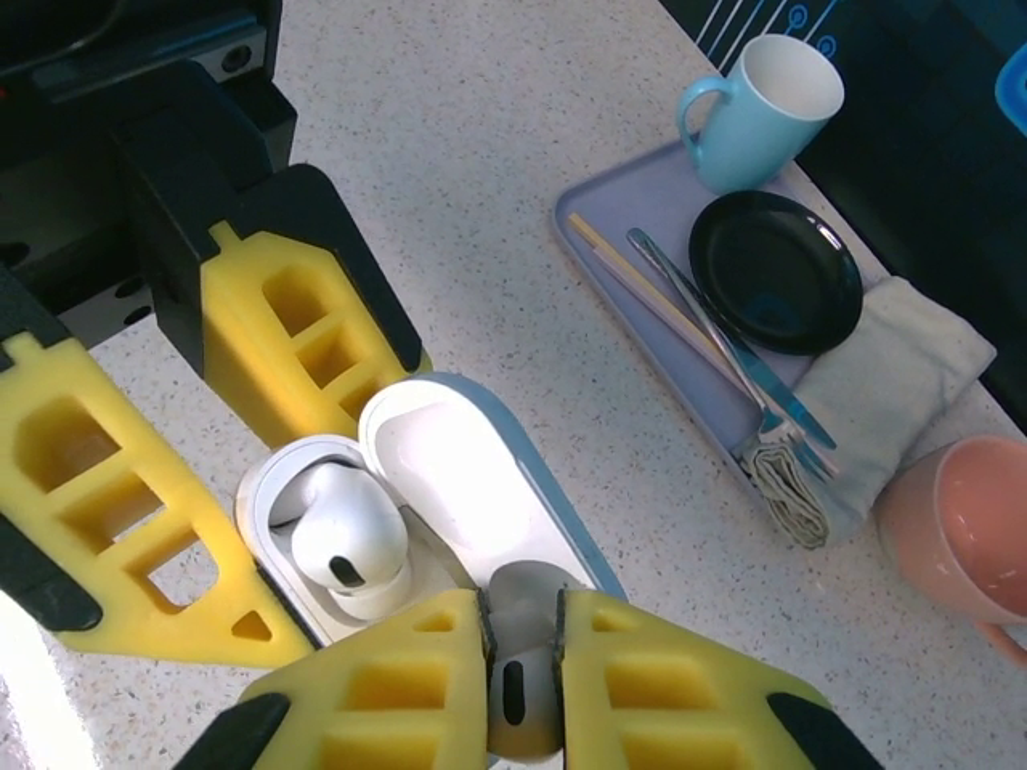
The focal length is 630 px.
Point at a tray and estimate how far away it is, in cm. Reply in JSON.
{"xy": [653, 193], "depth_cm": 52.1}
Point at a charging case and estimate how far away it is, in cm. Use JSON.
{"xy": [475, 493], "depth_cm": 9.1}
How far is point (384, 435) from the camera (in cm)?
9.1
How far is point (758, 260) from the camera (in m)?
0.503
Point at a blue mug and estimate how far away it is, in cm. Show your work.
Pixel: (782, 89)
Endpoints: (730, 73), (793, 158)
Size in the image = sqrt((793 - 730)^2 + (158 - 73)^2) = 106 px
Real size ≈ 8.3 cm
Distance = focal length * real size / size in the image = 630 * 8.3 / 106 = 49.3 cm
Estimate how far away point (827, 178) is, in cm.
56.6
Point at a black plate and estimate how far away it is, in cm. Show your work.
Pixel: (775, 271)
Endpoints: (708, 205), (842, 339)
Size in the image = sqrt((842 - 708)^2 + (339 - 205)^2) = 190 px
Real size ≈ 14.8 cm
Distance = focal length * real size / size in the image = 630 * 14.8 / 190 = 49.1 cm
